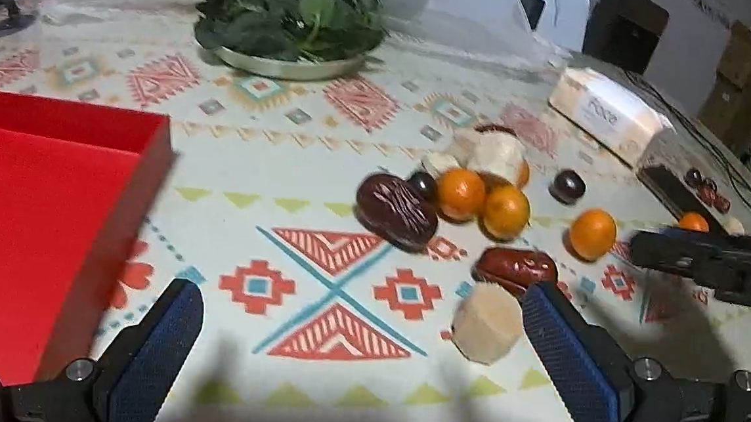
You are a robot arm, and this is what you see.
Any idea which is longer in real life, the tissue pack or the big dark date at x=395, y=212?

tissue pack

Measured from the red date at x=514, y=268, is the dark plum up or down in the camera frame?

up

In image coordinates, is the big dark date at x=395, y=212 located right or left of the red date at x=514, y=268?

left

